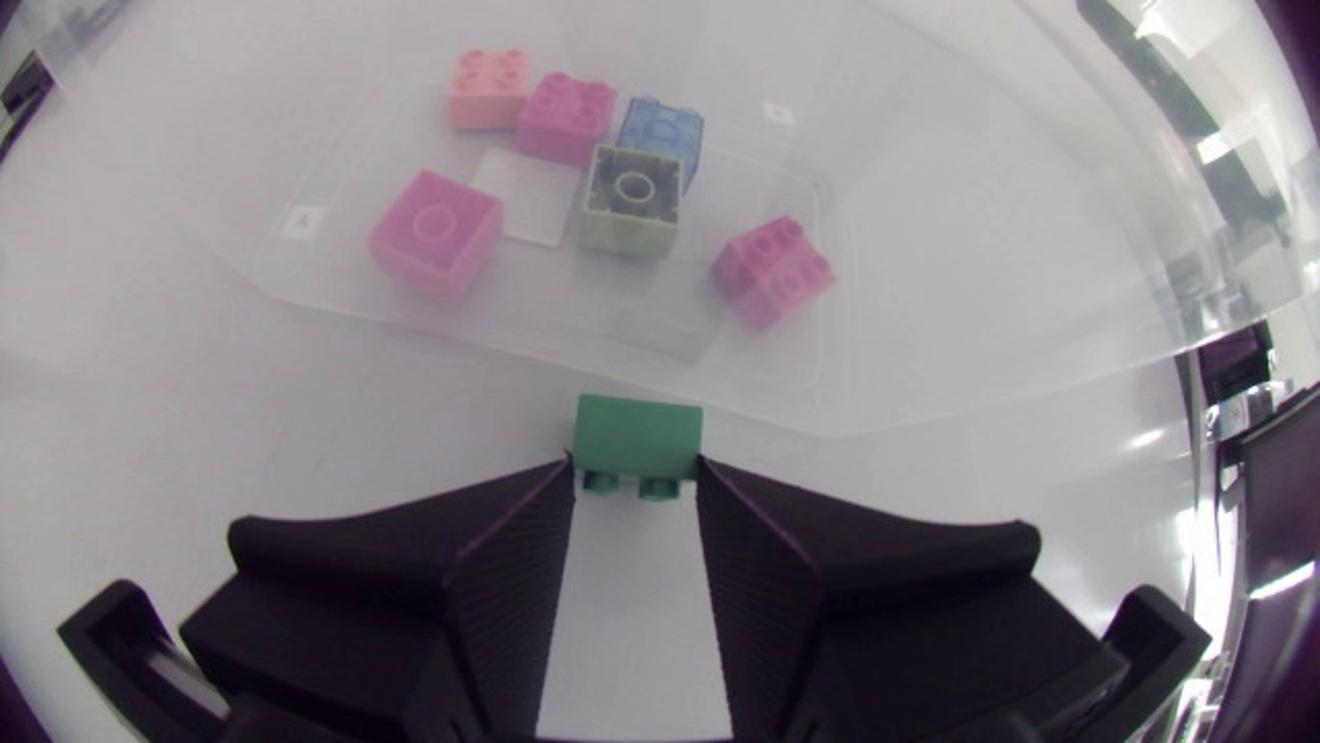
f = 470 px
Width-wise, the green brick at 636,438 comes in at 1.9 centimeters.
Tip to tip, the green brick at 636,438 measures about 3.1 centimeters.
